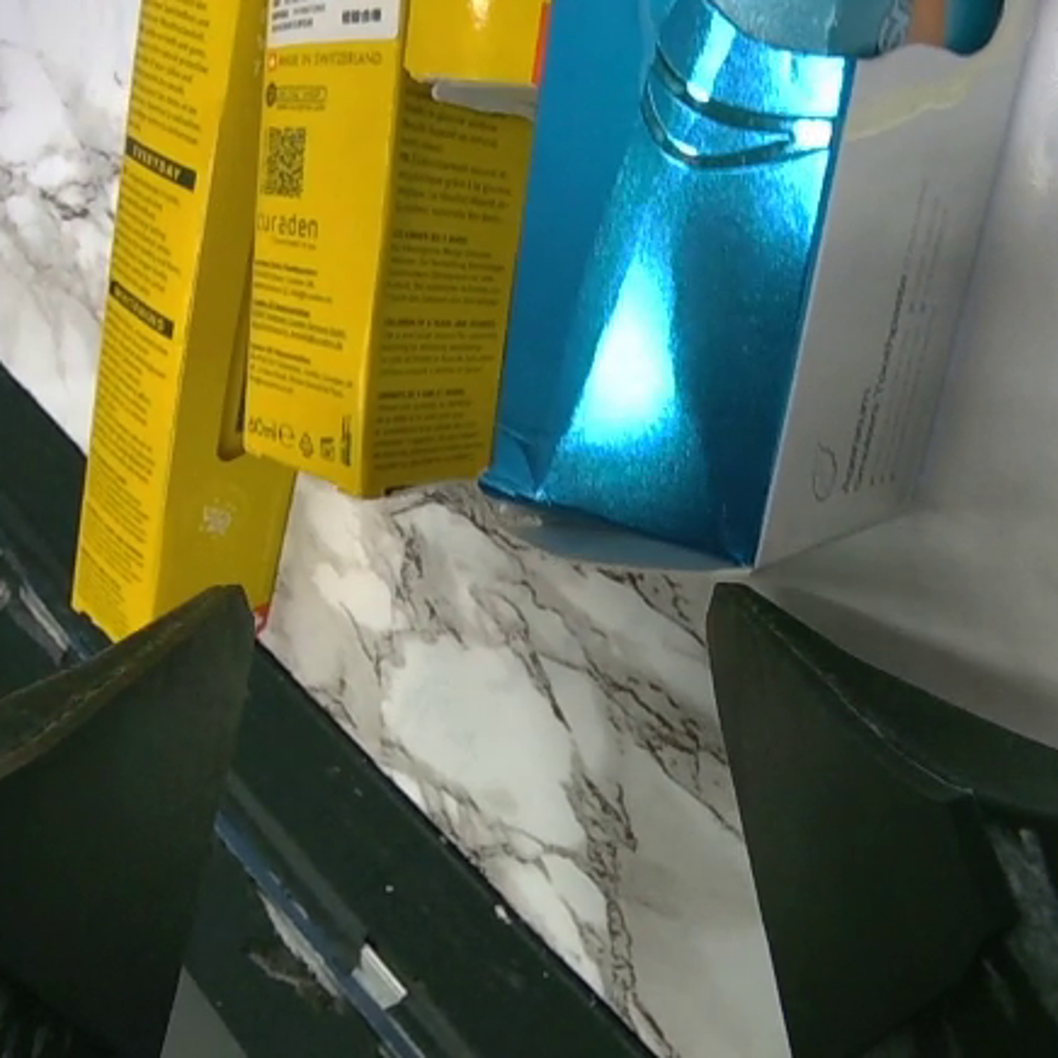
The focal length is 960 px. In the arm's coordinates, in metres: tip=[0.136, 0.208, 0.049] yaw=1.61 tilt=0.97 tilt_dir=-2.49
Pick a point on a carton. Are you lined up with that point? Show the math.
Carton: at (180, 510)
Where the gripper would land if it went straight down: (610, 565)
Error right in the image ~ -0.090 m
Error up in the image ~ 0.007 m
Image right, in the arm's axes = (cos(yaw), sin(yaw)) = (cos(1.61), sin(1.61)) = (-0.039, 0.999)
Image up, in the arm's axes = (-sin(yaw), cos(yaw)) = (-0.999, -0.039)
Move = error right * image right + error up * image up = -0.090 * (-0.039, 0.999) + 0.007 * (-0.999, -0.039) = (-0.003, -0.090) m
Target = tip + move = (0.136, 0.208) + (-0.003, -0.090) = (0.133, 0.118) m
Distance to move = sqrt((-0.003)**2 + (-0.090)**2) = 0.090 m
Lined up (within 0.02 m)? 0.090 >= 0.02, so no
